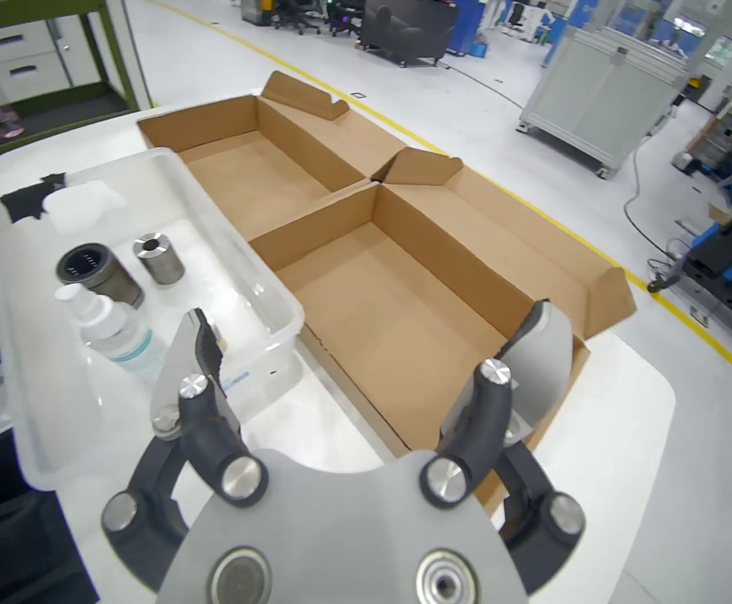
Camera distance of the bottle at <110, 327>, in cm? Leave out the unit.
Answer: 19.1
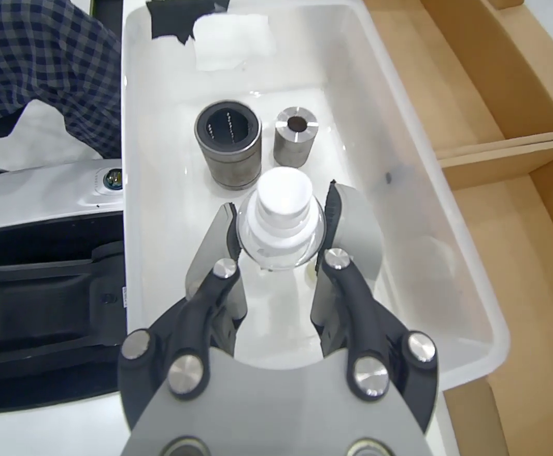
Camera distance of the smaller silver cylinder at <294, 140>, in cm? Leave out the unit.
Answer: 20.5
